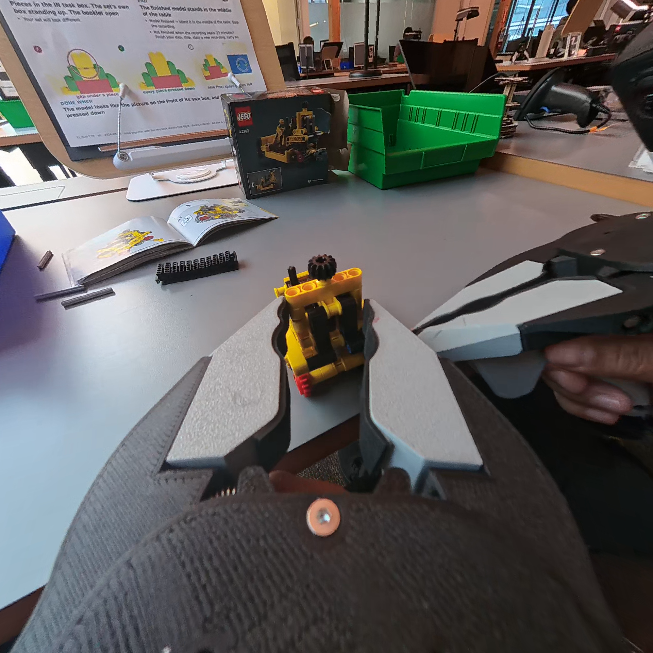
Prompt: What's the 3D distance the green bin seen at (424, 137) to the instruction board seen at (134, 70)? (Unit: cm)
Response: My estimate is 50.1 cm.

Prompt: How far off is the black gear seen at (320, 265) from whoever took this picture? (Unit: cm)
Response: About 12.1 cm from the camera.

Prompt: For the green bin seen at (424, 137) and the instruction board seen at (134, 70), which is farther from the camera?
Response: The green bin, I'd say.

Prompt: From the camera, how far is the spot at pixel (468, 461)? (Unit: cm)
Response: Approximately 6.3 cm.

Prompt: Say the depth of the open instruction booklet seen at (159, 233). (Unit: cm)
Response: 31.6 cm.

